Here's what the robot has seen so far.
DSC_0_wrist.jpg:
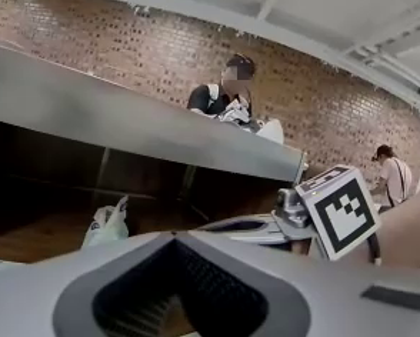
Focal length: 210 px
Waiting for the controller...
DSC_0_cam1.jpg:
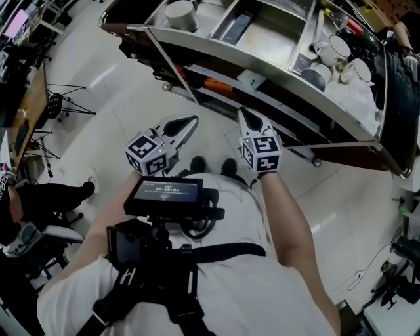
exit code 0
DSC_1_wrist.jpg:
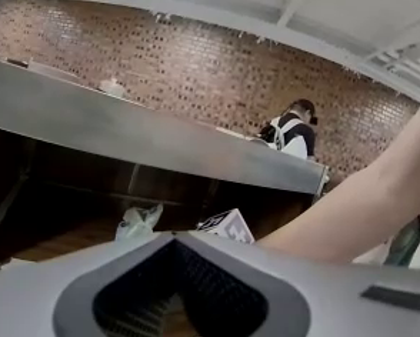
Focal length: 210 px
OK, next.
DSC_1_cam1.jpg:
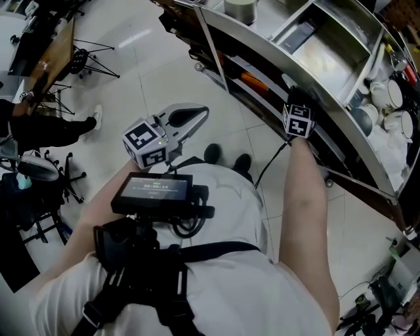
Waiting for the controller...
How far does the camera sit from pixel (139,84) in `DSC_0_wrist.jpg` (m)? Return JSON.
{"result_m": 2.29}
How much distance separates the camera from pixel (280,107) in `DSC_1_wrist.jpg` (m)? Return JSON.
{"result_m": 2.58}
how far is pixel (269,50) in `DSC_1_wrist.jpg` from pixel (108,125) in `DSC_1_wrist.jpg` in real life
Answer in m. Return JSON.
{"result_m": 2.77}
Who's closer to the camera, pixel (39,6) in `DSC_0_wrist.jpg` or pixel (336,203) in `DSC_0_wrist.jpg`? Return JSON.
{"result": "pixel (336,203) in `DSC_0_wrist.jpg`"}
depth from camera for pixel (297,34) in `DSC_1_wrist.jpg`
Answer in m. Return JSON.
{"result_m": 2.43}
